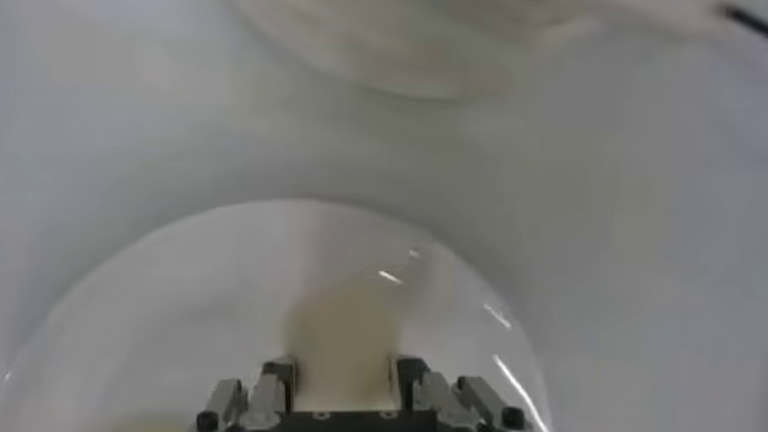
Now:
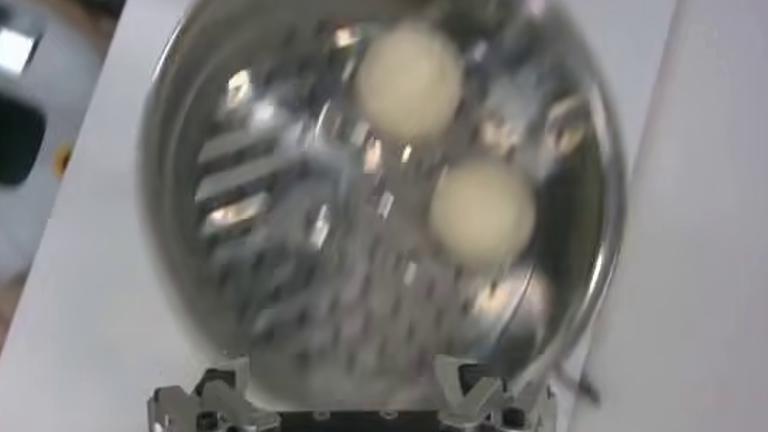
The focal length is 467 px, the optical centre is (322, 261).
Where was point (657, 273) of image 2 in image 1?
out of view
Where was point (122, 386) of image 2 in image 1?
[84, 166]
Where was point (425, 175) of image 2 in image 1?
out of view
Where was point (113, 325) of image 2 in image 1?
[54, 60]
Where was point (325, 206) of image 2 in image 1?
out of view
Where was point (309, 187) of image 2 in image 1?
out of view
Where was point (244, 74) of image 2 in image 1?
out of view
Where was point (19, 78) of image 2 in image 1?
out of view
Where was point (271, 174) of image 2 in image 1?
out of view
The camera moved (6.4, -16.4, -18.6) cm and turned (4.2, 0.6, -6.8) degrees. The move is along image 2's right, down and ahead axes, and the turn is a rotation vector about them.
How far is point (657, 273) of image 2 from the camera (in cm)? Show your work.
Same point in image 1: out of view, so can't triangulate
Estimated depth: about 51.8 cm
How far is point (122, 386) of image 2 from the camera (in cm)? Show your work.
Same point in image 1: (84, 166)
Lens distortion: small
Corrected for the turn = (84, 166) rotated by (-4.2, -0.6, 6.8) degrees = (92, 173)
Disparity in y = 173 - 386 = -213 px
Pixels from centre = 173 - 261 = -88 px
Depth = (focal length * move down - pixels from centre * move ahead) / disparity = (467 * (-16.4) - (-88) * (-18.6)) / (-213) = (-7658.8 - 1636.8) / (-213) = -9295.6 / (-213) = 43.6 cm
